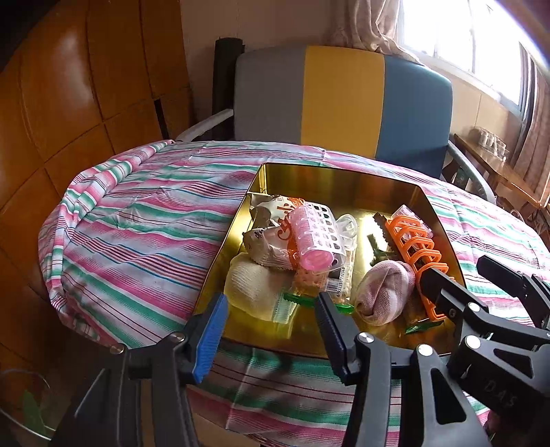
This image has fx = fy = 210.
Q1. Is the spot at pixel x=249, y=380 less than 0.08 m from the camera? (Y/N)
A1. N

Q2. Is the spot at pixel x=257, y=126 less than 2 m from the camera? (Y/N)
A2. Y

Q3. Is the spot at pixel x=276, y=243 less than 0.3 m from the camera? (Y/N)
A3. Y

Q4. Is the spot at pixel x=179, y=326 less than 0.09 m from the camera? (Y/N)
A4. N

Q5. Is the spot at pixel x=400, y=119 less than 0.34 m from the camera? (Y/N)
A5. N

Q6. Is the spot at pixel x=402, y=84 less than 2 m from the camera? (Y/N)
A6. Y

